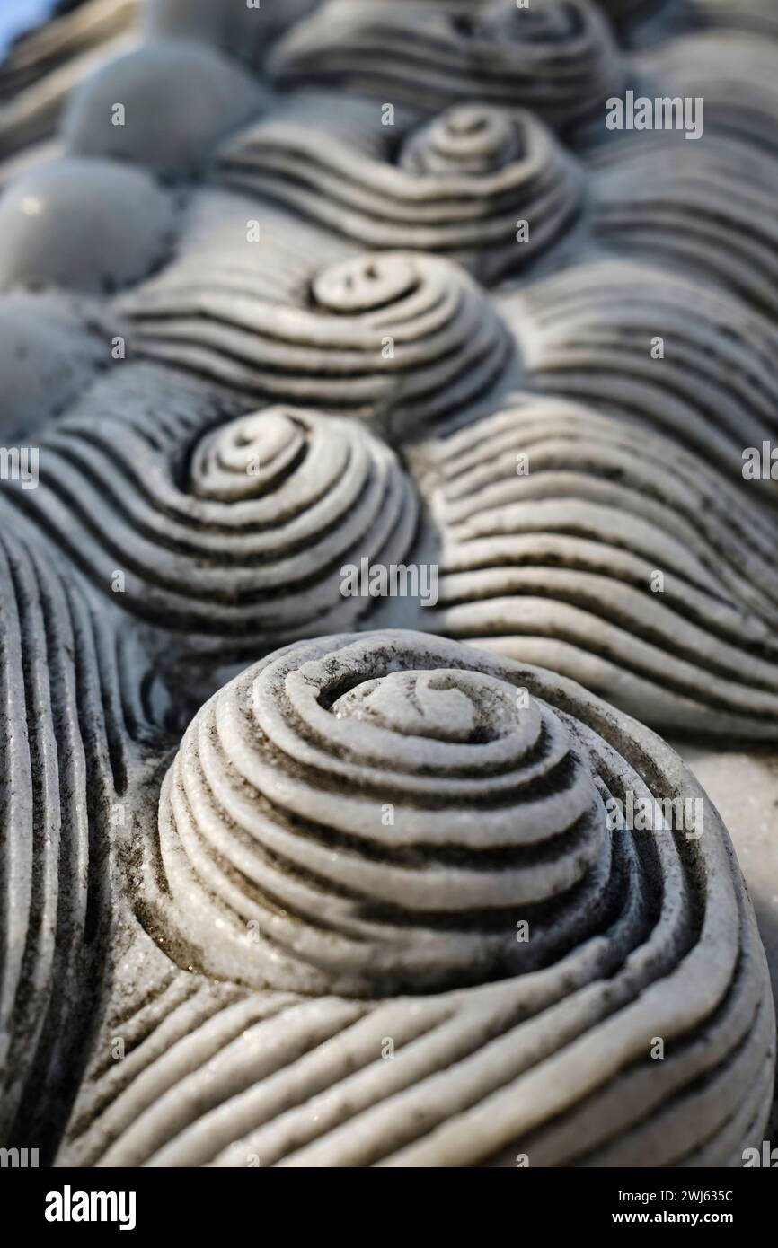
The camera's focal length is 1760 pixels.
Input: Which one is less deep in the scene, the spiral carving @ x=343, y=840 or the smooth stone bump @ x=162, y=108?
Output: the spiral carving
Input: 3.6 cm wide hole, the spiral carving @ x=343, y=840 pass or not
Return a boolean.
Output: false
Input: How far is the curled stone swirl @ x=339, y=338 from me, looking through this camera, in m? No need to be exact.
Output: 0.35 m
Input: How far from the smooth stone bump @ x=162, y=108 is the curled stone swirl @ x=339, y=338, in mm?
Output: 107 mm
